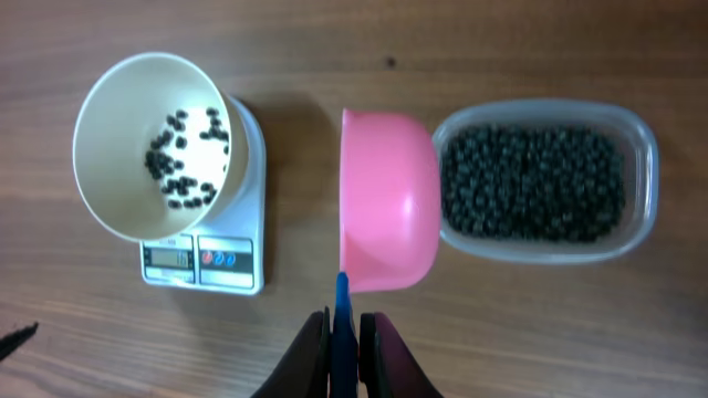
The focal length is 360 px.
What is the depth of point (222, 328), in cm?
40.9
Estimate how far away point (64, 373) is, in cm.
46.2
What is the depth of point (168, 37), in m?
0.432
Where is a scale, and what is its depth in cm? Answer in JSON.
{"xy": [207, 259], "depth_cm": 39.2}
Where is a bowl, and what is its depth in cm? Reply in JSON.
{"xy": [156, 84], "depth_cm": 34.7}
